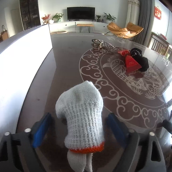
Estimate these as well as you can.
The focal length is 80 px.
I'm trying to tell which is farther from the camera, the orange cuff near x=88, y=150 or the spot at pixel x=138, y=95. the spot at pixel x=138, y=95
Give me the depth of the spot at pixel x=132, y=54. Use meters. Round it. about 0.23 m
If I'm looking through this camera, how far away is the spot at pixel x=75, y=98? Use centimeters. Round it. about 9 cm
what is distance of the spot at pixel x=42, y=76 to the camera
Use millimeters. about 165 mm
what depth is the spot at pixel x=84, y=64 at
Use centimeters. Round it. about 20 cm
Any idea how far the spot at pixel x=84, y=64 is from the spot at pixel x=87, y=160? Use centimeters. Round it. about 19 cm
